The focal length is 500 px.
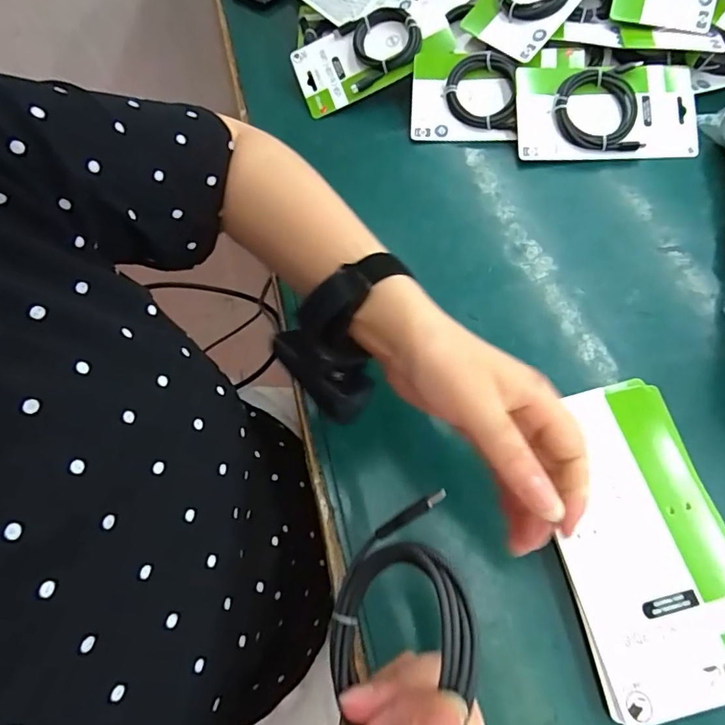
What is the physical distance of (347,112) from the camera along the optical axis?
1.771 ft

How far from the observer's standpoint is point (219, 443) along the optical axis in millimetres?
290

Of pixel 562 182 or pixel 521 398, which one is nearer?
pixel 521 398

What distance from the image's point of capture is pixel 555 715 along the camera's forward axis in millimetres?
288

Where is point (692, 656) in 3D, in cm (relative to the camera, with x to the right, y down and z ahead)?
(18.5, 16.3, 27.8)

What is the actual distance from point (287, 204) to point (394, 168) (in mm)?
207

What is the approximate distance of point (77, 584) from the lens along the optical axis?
216 millimetres

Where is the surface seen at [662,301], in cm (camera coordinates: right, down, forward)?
(25.2, -5.2, 39.2)

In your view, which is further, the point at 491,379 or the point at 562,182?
the point at 562,182

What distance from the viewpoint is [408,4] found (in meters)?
0.528

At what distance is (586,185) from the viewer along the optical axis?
45.5cm

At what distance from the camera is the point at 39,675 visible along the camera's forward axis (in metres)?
0.203

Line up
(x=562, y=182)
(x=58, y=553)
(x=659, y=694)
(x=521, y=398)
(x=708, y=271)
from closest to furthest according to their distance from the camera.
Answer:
1. (x=58, y=553)
2. (x=521, y=398)
3. (x=659, y=694)
4. (x=708, y=271)
5. (x=562, y=182)

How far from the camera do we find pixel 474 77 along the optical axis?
492 millimetres

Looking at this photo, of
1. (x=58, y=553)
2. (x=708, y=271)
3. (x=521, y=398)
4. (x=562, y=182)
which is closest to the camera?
(x=58, y=553)

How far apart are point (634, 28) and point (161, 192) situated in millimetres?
502

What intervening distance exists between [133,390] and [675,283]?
41.2 centimetres

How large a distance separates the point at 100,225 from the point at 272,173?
11.4 centimetres

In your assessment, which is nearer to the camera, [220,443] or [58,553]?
[58,553]

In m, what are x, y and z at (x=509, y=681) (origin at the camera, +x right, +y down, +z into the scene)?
(0.087, 0.183, 0.301)

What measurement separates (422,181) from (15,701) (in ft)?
1.476

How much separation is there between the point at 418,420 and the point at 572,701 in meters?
0.198

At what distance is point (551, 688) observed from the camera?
29.4 cm
